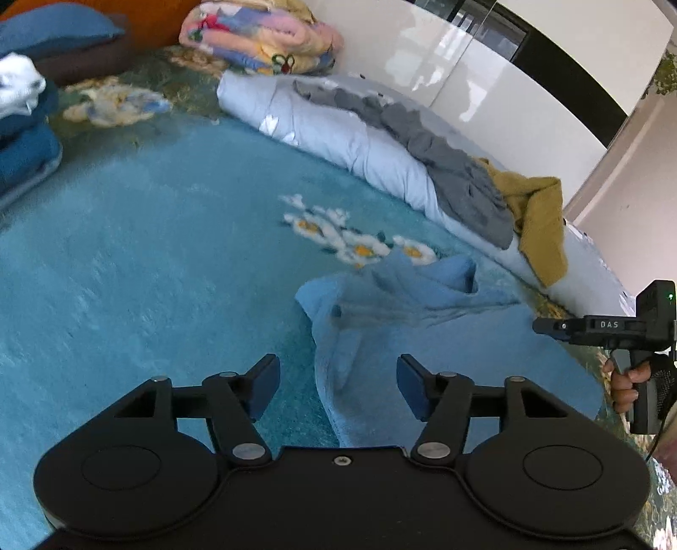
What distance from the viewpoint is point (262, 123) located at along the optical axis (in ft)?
1.389

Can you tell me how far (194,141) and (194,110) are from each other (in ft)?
0.427

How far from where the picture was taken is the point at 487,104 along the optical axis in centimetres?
137.5

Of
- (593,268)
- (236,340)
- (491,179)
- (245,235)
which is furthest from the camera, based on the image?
(593,268)

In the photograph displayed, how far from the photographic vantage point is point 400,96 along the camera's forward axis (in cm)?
120.5

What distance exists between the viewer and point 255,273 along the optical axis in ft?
0.827

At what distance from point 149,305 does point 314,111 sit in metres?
0.397

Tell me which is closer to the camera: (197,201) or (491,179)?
(197,201)

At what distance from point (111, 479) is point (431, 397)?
0.095 metres

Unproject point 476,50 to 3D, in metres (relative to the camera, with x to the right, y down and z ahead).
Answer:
(0.687, -1.207, 1.206)

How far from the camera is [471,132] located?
4.903 feet

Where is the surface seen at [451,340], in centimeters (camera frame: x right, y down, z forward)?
(9.0, 4.8, 25.2)

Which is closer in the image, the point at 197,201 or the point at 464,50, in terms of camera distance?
the point at 197,201

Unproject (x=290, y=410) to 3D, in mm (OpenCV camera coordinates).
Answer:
(-33, 78, 182)

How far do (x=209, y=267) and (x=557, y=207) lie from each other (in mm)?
568

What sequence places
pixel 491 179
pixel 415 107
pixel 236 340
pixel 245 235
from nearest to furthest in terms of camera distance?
pixel 236 340 → pixel 245 235 → pixel 491 179 → pixel 415 107

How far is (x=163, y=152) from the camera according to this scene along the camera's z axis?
313 mm

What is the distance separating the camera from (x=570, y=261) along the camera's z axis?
0.602 meters

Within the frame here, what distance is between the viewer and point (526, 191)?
0.508 meters

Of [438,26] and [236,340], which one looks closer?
[236,340]

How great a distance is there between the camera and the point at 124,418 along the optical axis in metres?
0.060

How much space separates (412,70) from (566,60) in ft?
3.204

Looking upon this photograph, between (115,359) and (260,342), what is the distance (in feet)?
0.327
